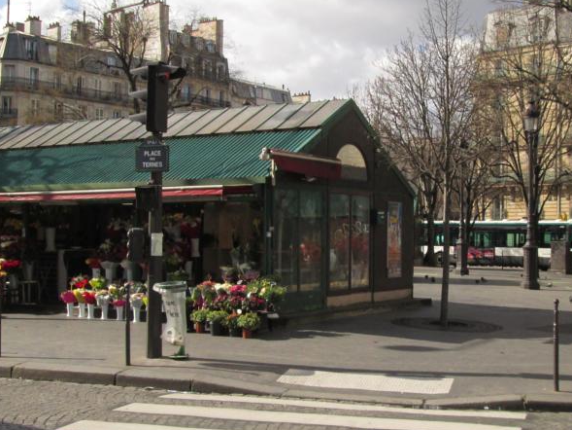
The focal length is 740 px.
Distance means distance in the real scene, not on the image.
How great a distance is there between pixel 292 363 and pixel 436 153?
21.7 feet

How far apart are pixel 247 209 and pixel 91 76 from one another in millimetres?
53975

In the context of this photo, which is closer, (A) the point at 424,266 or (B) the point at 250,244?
(B) the point at 250,244

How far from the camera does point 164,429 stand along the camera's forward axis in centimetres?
715

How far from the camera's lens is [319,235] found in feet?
49.8

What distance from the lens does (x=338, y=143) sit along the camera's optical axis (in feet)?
51.6

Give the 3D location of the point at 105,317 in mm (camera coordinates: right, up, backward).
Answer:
(-3633, -2063, -14961)

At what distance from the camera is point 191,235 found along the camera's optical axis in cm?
1603

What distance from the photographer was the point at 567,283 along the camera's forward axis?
1152 inches

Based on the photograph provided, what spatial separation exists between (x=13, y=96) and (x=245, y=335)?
5618 centimetres

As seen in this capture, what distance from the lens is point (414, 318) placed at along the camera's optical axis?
15.9 meters

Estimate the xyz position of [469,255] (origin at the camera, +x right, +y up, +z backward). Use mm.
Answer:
(12592, -2766, -50203)

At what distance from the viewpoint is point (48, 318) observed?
15282 mm

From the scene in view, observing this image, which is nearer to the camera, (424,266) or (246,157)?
(246,157)

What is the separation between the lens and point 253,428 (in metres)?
7.20

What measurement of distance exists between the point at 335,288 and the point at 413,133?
3.92 metres

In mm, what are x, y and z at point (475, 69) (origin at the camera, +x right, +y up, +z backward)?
(4065, 3116, -15694)

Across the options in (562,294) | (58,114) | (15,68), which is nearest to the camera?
(562,294)

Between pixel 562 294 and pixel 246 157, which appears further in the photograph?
pixel 562 294

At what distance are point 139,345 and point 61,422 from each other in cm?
457

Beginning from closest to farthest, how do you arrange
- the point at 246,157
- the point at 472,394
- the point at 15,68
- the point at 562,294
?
the point at 472,394 → the point at 246,157 → the point at 562,294 → the point at 15,68

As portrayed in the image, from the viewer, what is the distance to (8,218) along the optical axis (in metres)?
18.8

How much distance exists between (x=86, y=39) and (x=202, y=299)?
28150 millimetres
